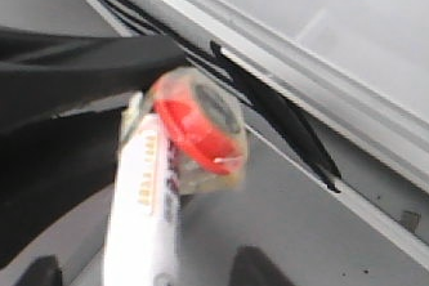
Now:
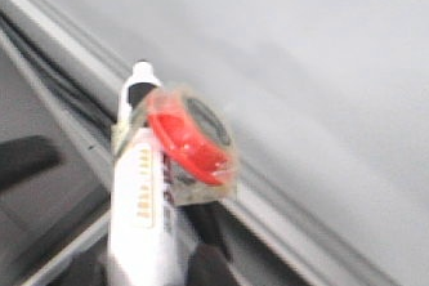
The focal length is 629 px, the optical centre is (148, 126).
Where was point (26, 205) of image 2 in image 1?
hidden
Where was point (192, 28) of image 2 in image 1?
out of view
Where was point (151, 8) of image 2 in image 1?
out of view
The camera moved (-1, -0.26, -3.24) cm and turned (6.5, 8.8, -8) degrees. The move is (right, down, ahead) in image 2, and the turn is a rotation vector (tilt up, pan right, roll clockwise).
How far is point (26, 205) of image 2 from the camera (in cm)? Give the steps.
In image 1: hidden, so can't triangulate
Depth by eye ≈ 119.3 cm
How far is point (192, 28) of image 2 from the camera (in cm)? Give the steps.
In image 1: out of view, so can't triangulate
Depth by eye ≈ 24.8 cm
